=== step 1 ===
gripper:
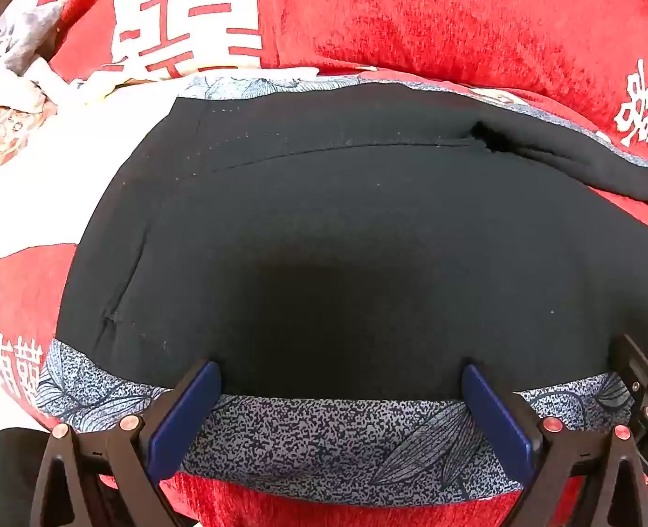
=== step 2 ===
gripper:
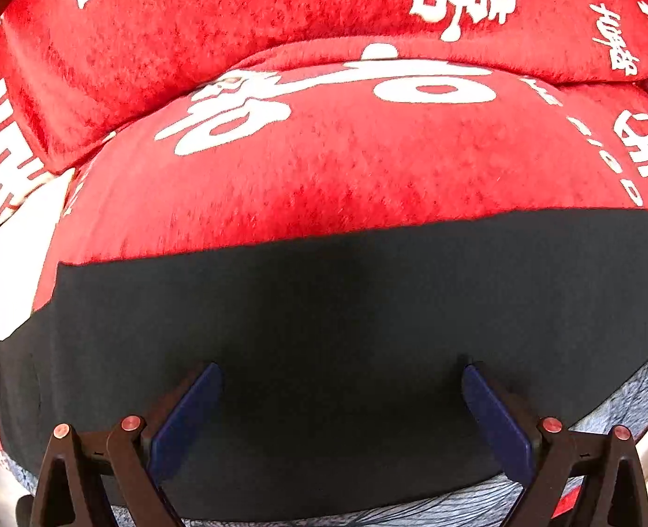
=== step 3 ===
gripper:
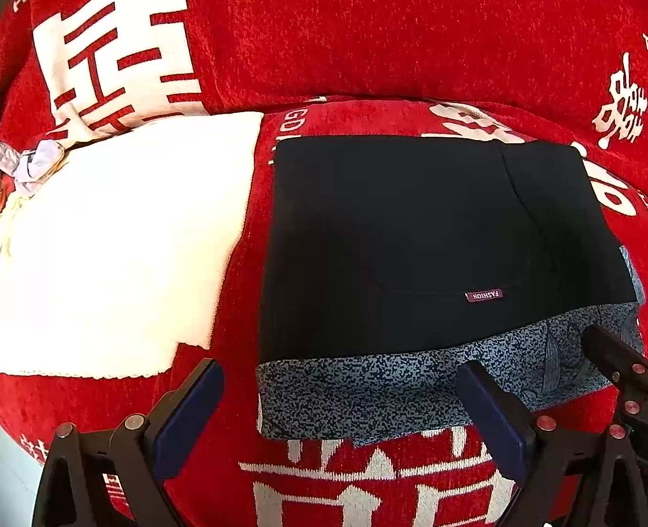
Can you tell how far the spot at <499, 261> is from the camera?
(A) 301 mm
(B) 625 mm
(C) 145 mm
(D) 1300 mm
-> C
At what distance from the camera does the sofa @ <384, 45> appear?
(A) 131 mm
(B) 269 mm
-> B
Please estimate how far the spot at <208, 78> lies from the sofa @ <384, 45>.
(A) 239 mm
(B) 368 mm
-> A
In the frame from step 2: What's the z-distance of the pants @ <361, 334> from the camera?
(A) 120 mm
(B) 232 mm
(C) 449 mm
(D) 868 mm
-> A
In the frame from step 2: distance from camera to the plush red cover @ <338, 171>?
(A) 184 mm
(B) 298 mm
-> A
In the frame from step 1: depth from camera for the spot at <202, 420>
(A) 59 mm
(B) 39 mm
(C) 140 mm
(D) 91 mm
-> D
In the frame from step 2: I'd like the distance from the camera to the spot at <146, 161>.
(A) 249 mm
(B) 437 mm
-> A
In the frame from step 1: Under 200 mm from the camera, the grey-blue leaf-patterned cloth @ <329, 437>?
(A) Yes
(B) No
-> A
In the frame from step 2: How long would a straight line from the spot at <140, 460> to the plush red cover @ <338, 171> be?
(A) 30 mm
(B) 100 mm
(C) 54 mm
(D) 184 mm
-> D
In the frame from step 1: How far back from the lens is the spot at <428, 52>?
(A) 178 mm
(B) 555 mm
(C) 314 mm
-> C
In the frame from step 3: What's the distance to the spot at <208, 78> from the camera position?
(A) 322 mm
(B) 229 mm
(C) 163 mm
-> A
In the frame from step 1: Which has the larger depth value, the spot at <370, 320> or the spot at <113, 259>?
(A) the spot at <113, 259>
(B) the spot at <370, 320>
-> A
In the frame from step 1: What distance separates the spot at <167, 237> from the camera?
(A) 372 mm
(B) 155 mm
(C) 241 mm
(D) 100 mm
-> B
